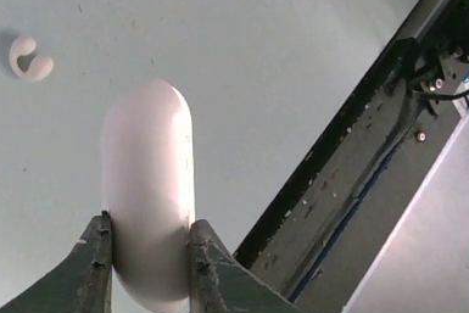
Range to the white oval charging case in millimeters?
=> The depth is 136 mm.
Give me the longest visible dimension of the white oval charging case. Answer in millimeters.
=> About 62 mm.
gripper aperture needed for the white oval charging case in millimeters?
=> About 25 mm across.
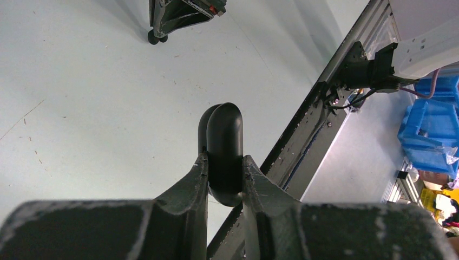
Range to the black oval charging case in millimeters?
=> The depth is 136 mm.
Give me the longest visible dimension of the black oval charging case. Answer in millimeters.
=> About 61 mm.
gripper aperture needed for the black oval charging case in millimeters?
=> About 21 mm across.
